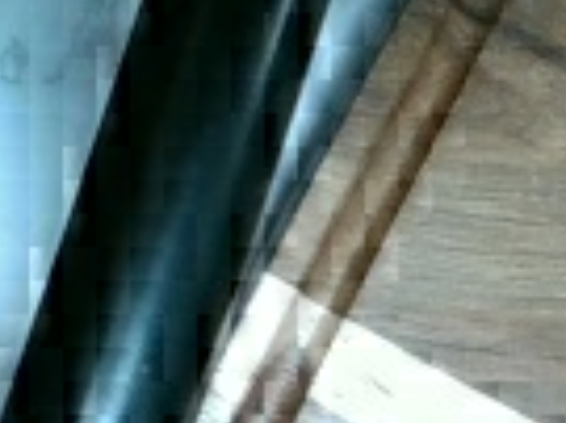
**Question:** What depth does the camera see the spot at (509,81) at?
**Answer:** 9.0in.

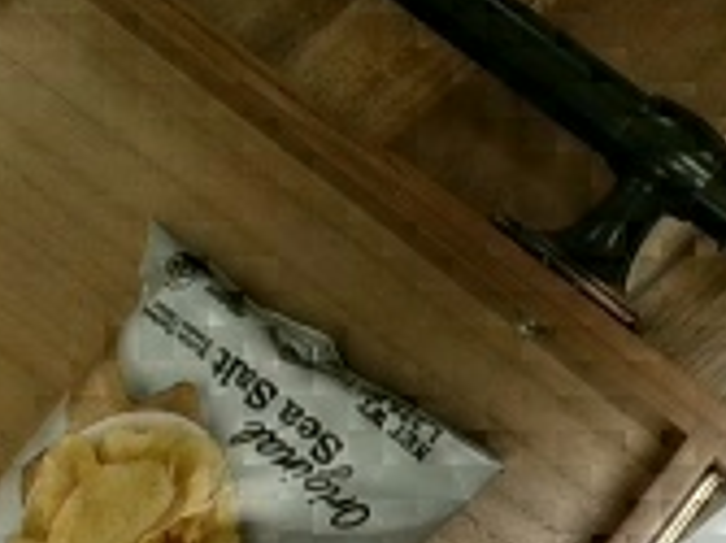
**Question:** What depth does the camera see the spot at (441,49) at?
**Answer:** 18.0in.

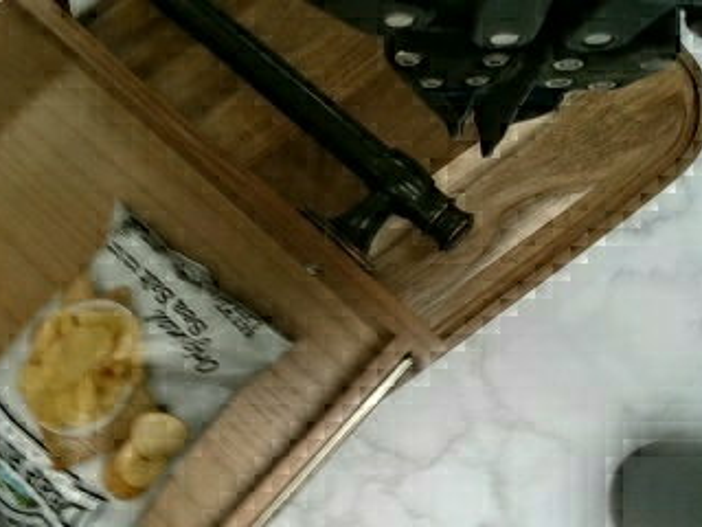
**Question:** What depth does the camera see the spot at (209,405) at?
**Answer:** 14.1in.

